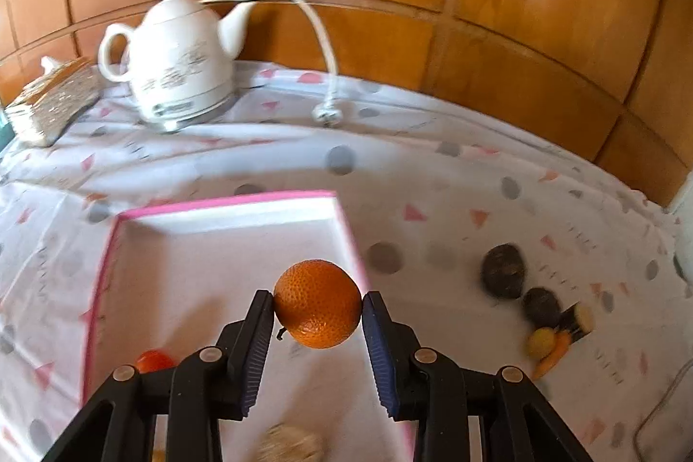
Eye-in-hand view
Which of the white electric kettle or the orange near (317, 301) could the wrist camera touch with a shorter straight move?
the orange
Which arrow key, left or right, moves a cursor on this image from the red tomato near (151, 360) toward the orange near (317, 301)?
right
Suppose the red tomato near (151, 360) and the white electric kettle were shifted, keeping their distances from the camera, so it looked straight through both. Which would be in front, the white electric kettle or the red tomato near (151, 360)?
the red tomato
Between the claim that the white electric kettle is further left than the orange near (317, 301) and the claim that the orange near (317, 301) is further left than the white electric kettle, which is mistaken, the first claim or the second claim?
the second claim
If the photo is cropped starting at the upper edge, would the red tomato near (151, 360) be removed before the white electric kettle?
no
